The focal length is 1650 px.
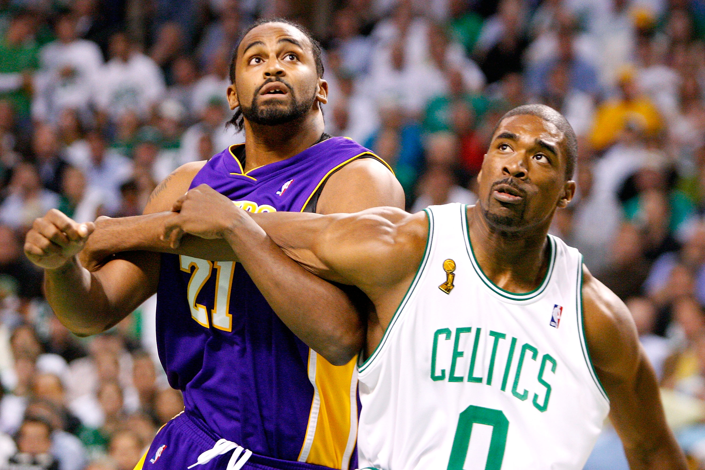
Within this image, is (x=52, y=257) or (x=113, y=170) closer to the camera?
(x=52, y=257)

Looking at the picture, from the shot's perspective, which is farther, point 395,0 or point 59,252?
point 395,0

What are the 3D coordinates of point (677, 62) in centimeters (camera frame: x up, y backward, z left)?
(159, -1522, -300)

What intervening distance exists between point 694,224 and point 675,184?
31.9 inches

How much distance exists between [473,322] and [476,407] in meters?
0.25

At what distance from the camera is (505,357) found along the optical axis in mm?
4711

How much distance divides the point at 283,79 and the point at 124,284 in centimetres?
91

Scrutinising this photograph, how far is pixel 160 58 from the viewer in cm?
1884

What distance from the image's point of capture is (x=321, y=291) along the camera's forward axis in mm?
4793

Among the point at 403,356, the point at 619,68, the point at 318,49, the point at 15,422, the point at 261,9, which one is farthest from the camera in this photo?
the point at 261,9

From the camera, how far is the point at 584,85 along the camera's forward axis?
15578 mm

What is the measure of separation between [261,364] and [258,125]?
0.87 m

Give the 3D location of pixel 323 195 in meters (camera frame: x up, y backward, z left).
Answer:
(0.13, -5.25, 0.09)

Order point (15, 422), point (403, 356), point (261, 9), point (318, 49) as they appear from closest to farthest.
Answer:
1. point (403, 356)
2. point (318, 49)
3. point (15, 422)
4. point (261, 9)

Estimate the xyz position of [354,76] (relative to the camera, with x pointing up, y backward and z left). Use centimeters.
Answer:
(166, -1720, -2)

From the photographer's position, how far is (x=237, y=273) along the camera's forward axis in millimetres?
5289

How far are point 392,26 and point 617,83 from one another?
3.17 m

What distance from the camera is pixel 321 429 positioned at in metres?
5.16

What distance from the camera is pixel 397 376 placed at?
15.5ft

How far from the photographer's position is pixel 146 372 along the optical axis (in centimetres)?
1165

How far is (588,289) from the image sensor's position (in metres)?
4.88

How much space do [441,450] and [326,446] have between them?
64 centimetres
